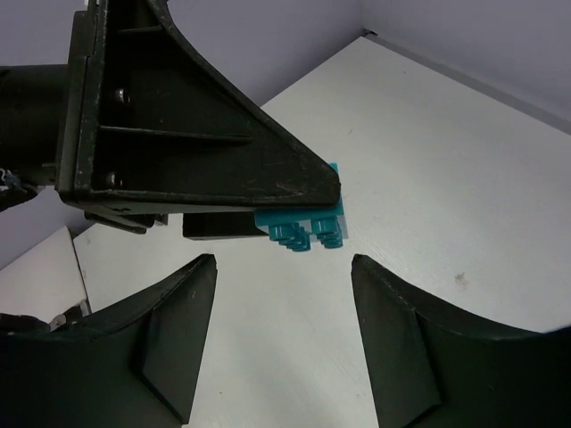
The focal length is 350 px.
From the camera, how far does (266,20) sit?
2.114 ft

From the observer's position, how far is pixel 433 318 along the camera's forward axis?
78mm

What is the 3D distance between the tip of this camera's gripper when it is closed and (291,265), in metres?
0.340

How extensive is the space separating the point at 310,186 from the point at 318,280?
1.175 ft

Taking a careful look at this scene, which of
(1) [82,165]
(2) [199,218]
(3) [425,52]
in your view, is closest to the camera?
(1) [82,165]

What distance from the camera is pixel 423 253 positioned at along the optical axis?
439mm

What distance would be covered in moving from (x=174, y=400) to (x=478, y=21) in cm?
63.1

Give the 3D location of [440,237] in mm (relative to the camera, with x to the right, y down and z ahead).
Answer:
(200, 32, 443)

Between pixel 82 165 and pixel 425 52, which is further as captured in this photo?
pixel 425 52

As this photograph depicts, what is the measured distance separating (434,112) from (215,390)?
20.10 inches

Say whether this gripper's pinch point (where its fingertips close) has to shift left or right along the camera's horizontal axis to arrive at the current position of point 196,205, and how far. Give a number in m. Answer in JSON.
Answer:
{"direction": "left", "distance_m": 0.029}

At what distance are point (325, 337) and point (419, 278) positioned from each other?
13.4cm

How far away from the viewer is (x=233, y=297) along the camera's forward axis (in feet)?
1.589

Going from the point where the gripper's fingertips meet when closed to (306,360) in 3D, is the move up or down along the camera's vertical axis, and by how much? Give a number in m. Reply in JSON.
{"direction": "down", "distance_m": 0.153}

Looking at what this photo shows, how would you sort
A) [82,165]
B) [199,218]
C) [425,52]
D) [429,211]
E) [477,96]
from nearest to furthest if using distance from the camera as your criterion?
[82,165] < [199,218] < [429,211] < [477,96] < [425,52]

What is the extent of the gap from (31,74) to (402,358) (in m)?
0.172

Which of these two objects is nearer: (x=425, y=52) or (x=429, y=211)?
(x=429, y=211)

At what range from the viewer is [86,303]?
55.4cm

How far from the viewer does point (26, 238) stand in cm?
65.3

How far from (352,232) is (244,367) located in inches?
8.81

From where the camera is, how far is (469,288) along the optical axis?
15.76 inches

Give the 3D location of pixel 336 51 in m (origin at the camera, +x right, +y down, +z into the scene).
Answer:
(0.120, -0.357, 0.774)

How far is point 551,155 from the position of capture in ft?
1.500

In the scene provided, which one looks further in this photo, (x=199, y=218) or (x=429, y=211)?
(x=429, y=211)

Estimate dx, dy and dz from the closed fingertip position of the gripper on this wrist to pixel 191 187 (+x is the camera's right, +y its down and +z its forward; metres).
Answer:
(-0.031, -0.029, -0.031)

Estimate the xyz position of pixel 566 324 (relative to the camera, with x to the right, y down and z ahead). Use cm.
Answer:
(29.0, 11.4, 35.4)

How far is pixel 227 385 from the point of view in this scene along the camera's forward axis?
42.2cm
